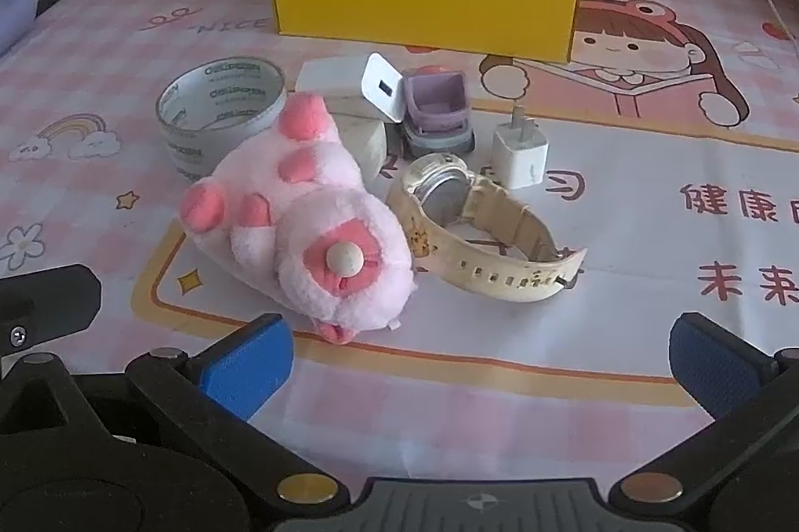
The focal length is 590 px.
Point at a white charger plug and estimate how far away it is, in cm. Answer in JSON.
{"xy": [520, 153], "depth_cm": 31.6}
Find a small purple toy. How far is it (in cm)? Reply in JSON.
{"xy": [437, 113], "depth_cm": 33.6}
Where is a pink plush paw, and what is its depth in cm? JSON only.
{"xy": [303, 226], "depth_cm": 22.1}
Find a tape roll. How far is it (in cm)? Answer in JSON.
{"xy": [220, 109], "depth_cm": 36.3}
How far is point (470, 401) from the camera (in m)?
0.233
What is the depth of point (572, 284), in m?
0.283
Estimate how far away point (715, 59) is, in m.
0.468
